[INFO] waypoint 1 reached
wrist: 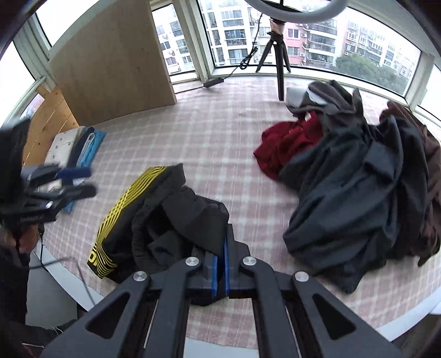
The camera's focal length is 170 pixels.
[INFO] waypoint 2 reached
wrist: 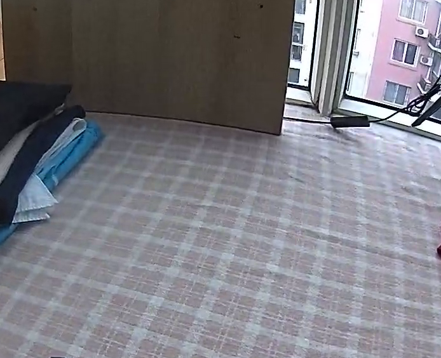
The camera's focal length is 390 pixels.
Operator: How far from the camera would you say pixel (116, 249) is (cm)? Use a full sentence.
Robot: From the lens, pixel (116, 249) is about 45.8 centimeters away.
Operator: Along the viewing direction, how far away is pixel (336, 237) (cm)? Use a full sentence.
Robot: Seen from the camera, pixel (336, 237) lies at a depth of 50.1 centimeters.
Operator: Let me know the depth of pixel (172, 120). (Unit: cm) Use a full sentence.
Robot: The camera's distance to pixel (172, 120) comes out to 73.6 centimeters.
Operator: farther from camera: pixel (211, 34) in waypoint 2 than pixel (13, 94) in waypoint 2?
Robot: yes
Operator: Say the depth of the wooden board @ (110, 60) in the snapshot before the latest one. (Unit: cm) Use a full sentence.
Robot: The distance between the lens and the wooden board @ (110, 60) in the snapshot before the latest one is 32.3 centimeters.
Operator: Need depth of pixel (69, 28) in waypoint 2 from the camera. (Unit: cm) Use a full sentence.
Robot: Pixel (69, 28) in waypoint 2 lies at roughly 66.8 centimeters from the camera.
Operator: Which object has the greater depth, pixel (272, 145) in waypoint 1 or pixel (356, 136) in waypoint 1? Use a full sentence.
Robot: Comparing pixel (272, 145) in waypoint 1 with pixel (356, 136) in waypoint 1, the object at greater depth is pixel (272, 145) in waypoint 1.
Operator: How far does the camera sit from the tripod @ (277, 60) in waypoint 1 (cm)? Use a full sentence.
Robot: The depth at the tripod @ (277, 60) in waypoint 1 is 32.0 centimeters.
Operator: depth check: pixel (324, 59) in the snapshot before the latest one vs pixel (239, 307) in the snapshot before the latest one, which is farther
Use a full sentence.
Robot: As for pixel (324, 59) in the snapshot before the latest one and pixel (239, 307) in the snapshot before the latest one, the farther away is pixel (324, 59) in the snapshot before the latest one.
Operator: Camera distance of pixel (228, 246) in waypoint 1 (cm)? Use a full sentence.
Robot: The distance from the camera to pixel (228, 246) in waypoint 1 is 9.3 centimeters.
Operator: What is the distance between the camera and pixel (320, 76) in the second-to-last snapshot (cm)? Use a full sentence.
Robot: Judging by eye, pixel (320, 76) in the second-to-last snapshot is 41.4 centimeters from the camera.
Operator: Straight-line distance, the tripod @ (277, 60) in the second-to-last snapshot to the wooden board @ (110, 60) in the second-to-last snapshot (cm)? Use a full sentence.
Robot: The segment joining the tripod @ (277, 60) in the second-to-last snapshot and the wooden board @ (110, 60) in the second-to-last snapshot has a length of 47.1 centimeters.
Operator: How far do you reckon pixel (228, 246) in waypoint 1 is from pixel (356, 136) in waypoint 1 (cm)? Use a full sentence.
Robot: Measured in 3D, the distance from pixel (228, 246) in waypoint 1 to pixel (356, 136) in waypoint 1 is 24.4 centimeters.
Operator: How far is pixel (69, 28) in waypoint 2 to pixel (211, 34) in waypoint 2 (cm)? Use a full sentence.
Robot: Going straight from pixel (69, 28) in waypoint 2 to pixel (211, 34) in waypoint 2 covers 26.8 centimeters.
